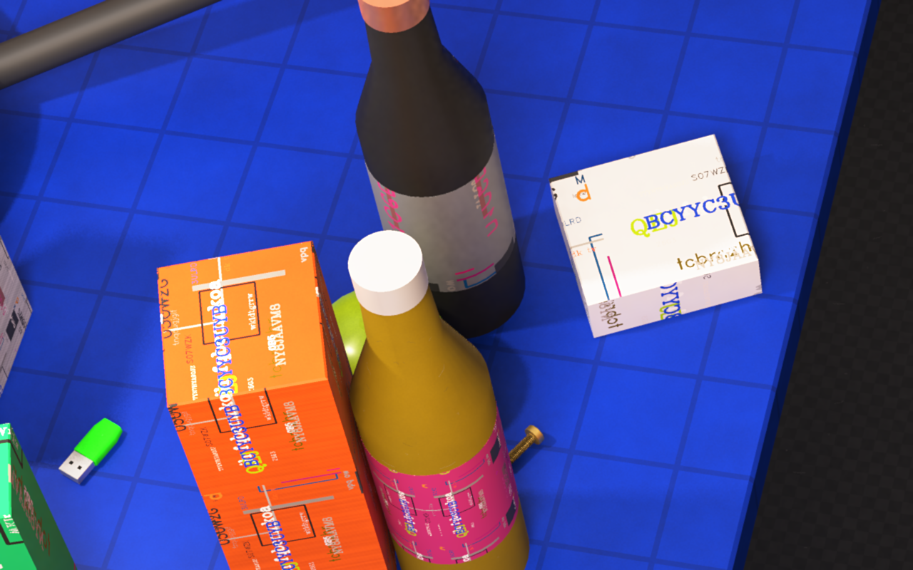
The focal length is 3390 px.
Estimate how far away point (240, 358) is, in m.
1.379
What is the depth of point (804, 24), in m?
1.694
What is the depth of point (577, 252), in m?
1.598
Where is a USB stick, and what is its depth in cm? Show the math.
Location: (90, 450)
Endpoints: (68, 477), (114, 423)
Apparent size = sqrt((114 - 68)^2 + (477 - 423)^2) = 71 px
True size ≈ 3.4 cm
Depth = focal length * true size / apparent size = 3390 * 3.4 / 71 = 162.3 cm
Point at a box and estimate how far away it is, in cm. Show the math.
Location: (655, 236)
Endpoints: (570, 258), (741, 212)
Apparent size = sqrt((741 - 570)^2 + (258 - 212)^2) = 177 px
True size ≈ 8.4 cm
Depth = focal length * true size / apparent size = 3390 * 8.4 / 177 = 160.9 cm
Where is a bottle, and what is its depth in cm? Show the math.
Location: (430, 422)
Endpoints: (356, 424), (492, 390)
Apparent size = sqrt((492 - 356)^2 + (424 - 390)^2) = 140 px
True size ≈ 5.9 cm
Depth = focal length * true size / apparent size = 3390 * 5.9 / 140 = 142.9 cm
